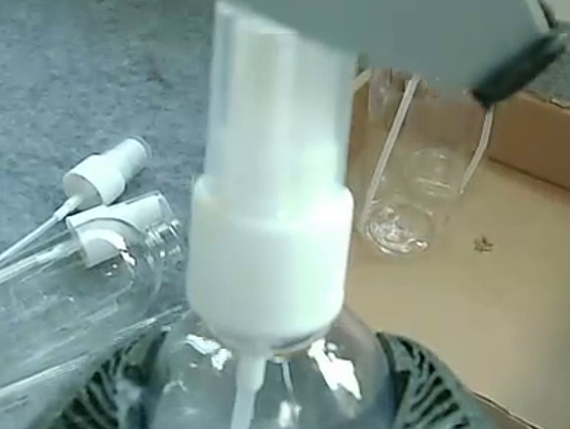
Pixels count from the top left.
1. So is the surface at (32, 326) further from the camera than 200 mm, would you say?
Yes
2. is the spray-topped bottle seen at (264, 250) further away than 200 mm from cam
No
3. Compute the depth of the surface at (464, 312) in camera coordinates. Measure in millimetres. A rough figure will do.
257 mm
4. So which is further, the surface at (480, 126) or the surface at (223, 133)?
The surface at (480, 126)
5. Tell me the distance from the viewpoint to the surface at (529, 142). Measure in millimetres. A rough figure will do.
306 mm
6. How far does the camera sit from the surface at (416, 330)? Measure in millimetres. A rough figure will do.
251 mm
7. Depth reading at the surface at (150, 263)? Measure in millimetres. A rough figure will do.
278 mm
